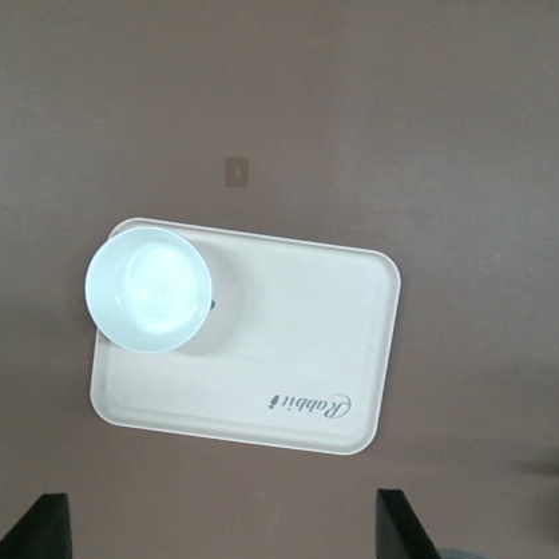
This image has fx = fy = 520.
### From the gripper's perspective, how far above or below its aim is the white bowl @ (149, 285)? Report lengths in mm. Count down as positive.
-50

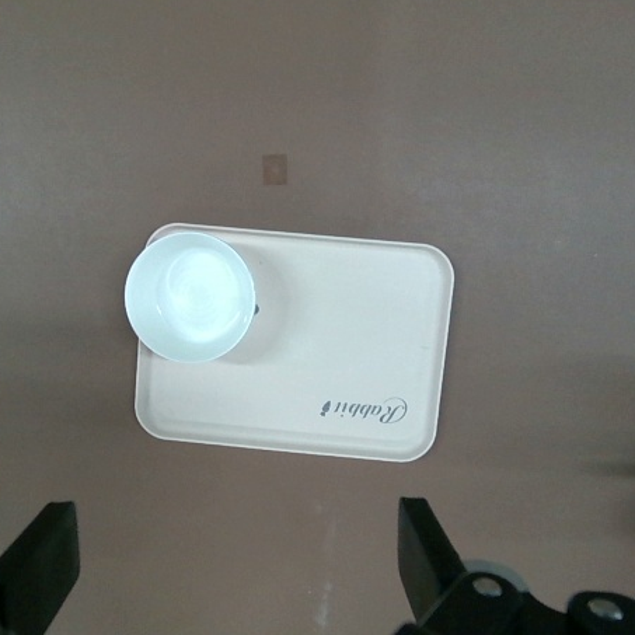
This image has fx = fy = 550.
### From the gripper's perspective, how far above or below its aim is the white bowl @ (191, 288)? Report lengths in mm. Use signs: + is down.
-46

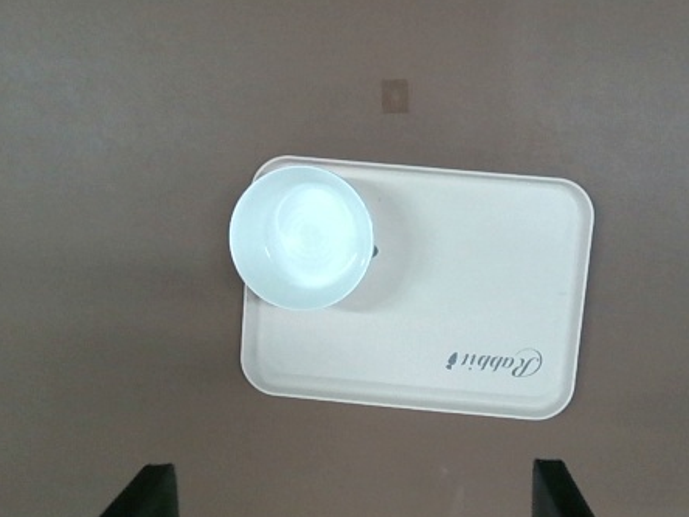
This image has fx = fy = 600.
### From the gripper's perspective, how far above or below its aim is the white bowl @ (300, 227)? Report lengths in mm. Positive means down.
-46

